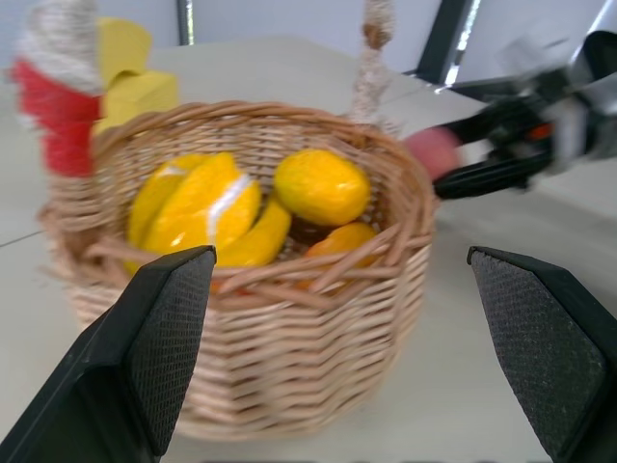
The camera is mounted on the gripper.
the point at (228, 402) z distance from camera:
6 inches
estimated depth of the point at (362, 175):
10 inches
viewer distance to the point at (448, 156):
11 inches
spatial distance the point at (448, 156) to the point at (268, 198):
5 inches
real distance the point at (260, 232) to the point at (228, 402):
4 inches
